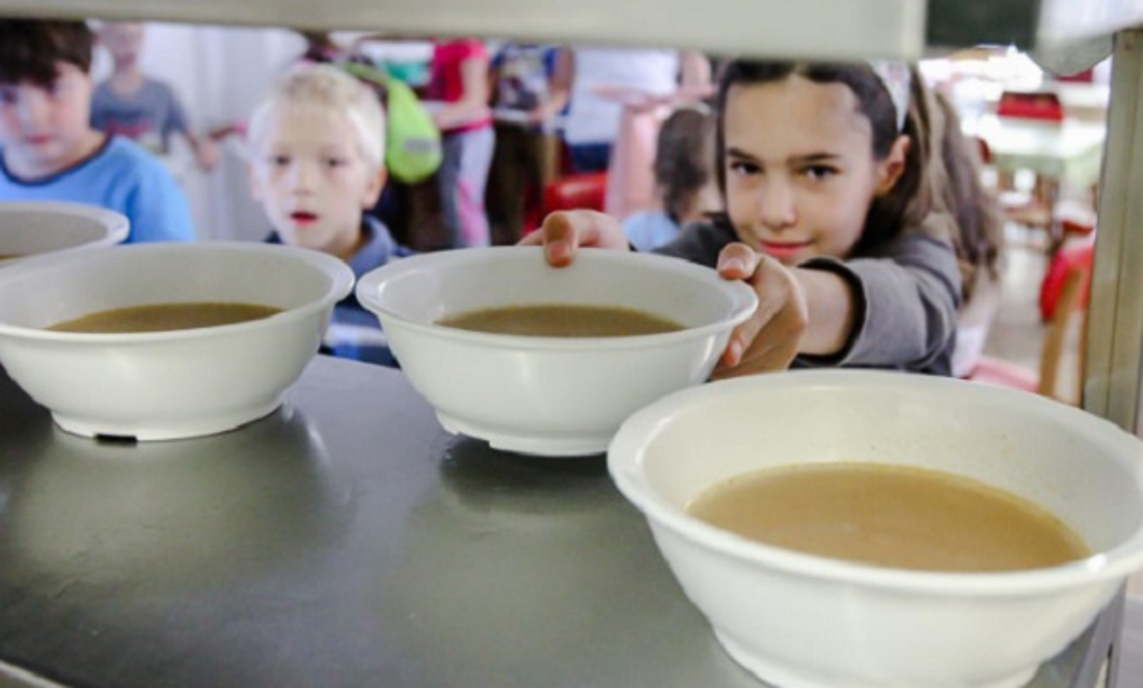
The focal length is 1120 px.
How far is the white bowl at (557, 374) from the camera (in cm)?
73.9
